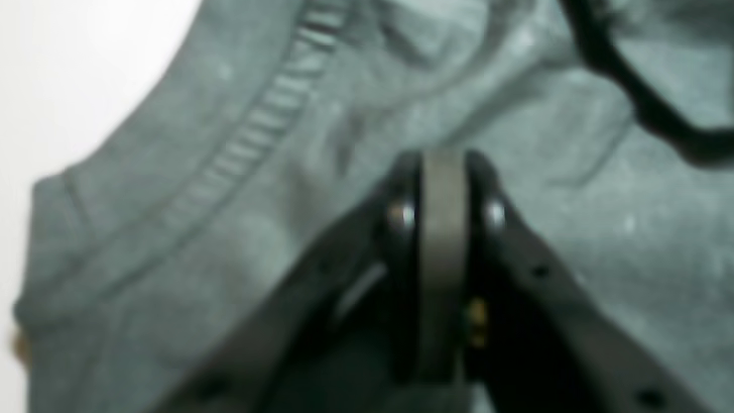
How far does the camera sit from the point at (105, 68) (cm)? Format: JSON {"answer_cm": 14.6}
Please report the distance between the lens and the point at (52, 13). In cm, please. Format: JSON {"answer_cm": 14.8}
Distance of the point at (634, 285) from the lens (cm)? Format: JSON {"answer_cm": 12.7}
